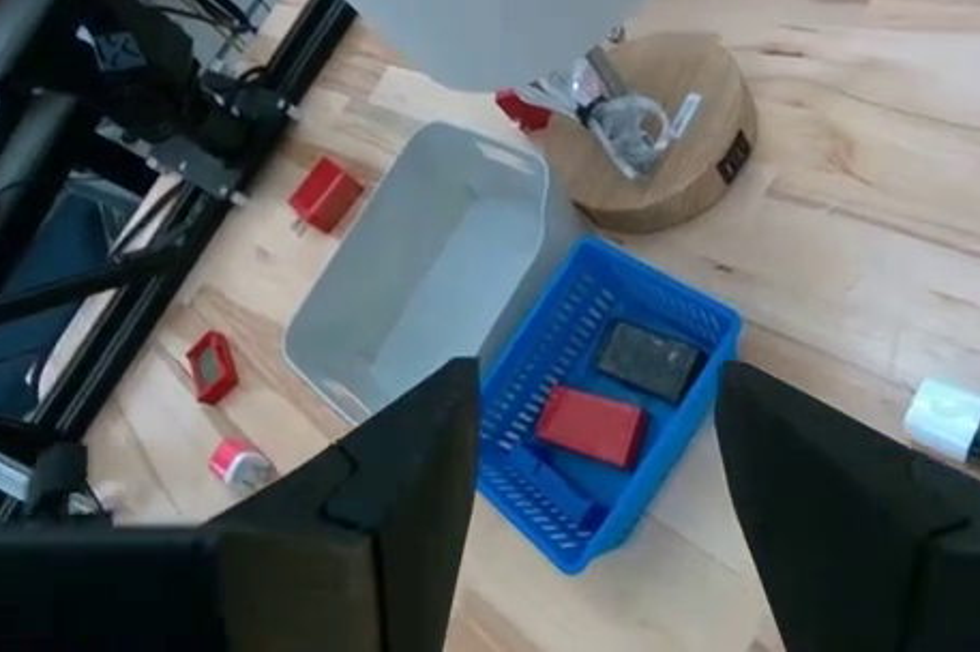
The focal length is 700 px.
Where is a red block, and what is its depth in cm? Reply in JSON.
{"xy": [592, 425], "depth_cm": 40.1}
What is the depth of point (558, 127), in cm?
49.4
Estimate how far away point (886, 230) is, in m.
0.382
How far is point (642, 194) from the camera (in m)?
0.435
